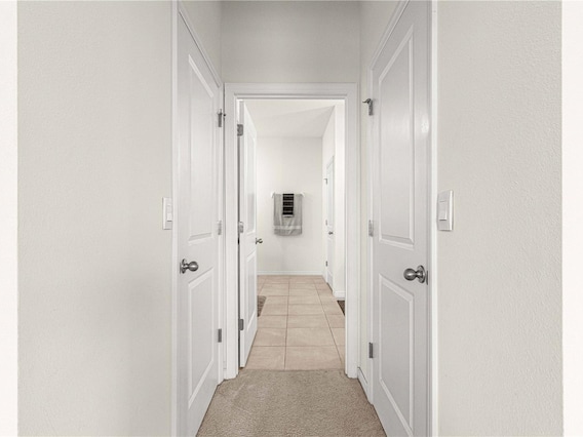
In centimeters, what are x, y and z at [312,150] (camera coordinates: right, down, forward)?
(39, -126, 643)

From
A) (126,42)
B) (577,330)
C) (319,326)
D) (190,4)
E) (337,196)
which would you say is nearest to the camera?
(577,330)

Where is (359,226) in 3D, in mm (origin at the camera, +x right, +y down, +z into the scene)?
(448, 51, 2269)

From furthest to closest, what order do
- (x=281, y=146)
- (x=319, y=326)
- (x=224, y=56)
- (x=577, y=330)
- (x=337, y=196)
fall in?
(x=281, y=146)
(x=337, y=196)
(x=319, y=326)
(x=224, y=56)
(x=577, y=330)

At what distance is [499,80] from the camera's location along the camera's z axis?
0.79m

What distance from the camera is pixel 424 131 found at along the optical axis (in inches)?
47.6

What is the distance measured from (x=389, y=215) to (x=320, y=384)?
1.25m

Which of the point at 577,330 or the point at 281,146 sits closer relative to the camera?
the point at 577,330

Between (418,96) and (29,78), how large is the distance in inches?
45.2

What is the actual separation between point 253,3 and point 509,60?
2020mm

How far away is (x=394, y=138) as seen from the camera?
1.55 meters

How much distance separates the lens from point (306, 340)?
302 centimetres

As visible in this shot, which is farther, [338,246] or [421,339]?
[338,246]

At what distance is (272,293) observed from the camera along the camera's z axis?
4883 mm

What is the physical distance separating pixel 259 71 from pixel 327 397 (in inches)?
82.3

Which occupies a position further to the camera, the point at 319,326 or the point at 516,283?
the point at 319,326

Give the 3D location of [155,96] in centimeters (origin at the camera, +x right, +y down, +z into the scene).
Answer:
(-48, -43, 124)

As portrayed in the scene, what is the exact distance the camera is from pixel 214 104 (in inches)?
81.2

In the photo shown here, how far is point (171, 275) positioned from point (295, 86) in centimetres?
150

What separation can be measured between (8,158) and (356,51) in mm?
2172

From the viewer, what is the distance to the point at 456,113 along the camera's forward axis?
999 millimetres

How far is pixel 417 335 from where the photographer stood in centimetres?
131

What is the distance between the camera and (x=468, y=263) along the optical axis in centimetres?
94
